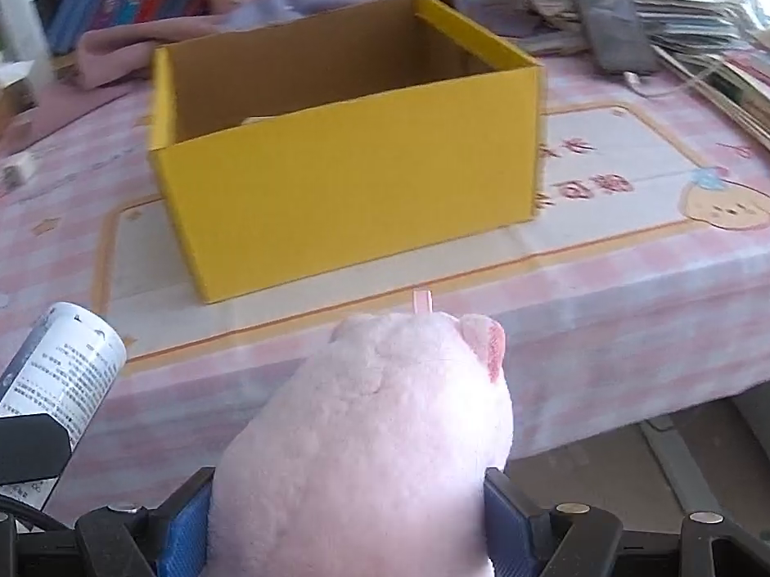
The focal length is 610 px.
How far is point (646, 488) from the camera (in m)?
1.044
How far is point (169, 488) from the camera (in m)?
0.425
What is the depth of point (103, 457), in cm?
38.8
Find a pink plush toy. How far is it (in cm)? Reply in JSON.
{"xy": [346, 526], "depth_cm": 10.8}
